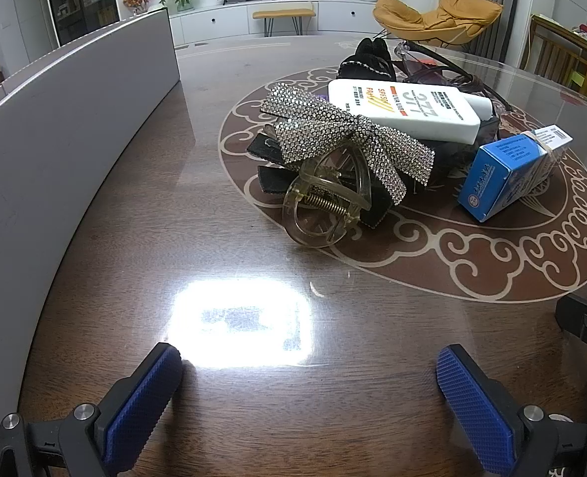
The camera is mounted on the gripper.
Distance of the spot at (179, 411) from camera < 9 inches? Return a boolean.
True
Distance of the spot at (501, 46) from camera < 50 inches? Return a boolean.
False
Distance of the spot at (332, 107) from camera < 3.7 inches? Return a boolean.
False
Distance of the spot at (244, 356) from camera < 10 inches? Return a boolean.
True
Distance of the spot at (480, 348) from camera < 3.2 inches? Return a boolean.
False
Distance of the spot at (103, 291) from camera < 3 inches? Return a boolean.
False
